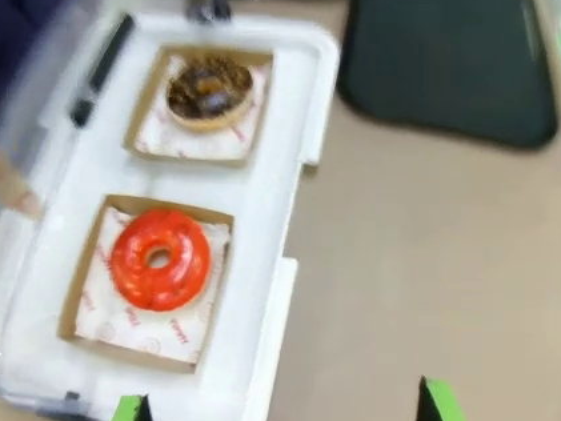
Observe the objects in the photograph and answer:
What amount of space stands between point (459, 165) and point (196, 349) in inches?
12.51

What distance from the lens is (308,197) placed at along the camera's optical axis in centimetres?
46.4

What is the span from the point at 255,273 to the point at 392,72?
11.12 inches

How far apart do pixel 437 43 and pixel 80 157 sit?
0.439 metres

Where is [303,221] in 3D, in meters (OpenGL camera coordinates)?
(0.021, -0.010, -0.453)

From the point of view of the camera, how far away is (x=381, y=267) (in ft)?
1.416

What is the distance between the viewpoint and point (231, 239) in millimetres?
423

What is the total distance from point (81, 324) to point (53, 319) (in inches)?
1.52

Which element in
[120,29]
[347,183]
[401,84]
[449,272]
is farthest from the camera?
[401,84]

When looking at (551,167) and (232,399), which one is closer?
(232,399)

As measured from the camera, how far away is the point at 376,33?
0.558m

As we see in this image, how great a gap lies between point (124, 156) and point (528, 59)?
0.501 m

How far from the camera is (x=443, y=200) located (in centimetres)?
45.9

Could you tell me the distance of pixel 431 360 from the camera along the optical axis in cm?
39.3

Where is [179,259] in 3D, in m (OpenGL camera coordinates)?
(-0.086, -0.040, -0.399)

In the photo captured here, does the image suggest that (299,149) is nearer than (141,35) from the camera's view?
Yes

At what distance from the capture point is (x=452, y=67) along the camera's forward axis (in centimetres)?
53.3

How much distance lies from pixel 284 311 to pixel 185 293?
0.276ft

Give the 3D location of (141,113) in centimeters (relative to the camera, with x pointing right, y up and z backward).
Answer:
(-14.6, 10.5, -49.3)

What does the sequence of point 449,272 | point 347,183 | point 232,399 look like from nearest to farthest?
point 232,399 < point 449,272 < point 347,183

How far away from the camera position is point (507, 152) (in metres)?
0.484

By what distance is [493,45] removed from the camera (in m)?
0.550

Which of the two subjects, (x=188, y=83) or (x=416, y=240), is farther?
(x=188, y=83)
